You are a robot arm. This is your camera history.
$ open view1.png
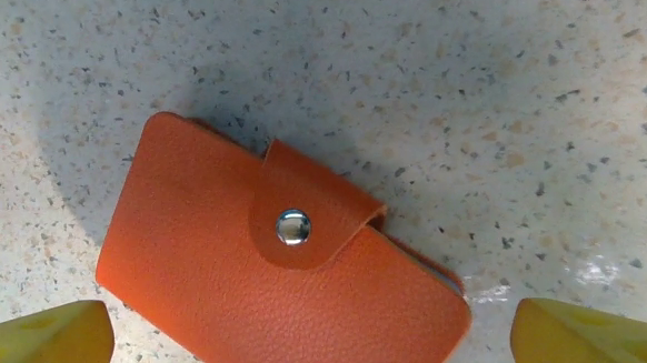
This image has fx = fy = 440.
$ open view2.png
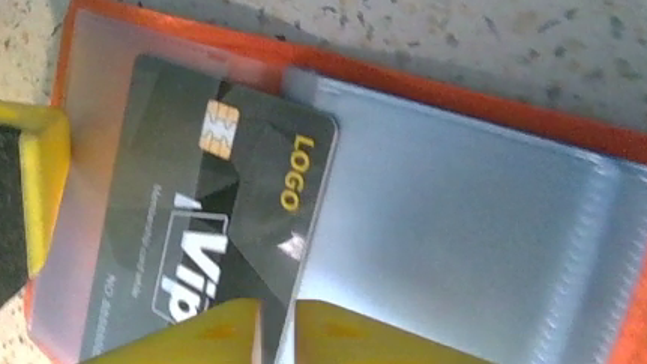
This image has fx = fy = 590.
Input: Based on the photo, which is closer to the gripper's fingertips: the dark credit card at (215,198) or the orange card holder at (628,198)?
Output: The dark credit card
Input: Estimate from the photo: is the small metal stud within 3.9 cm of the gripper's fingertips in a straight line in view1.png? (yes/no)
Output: Yes
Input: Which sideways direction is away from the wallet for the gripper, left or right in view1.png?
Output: Right
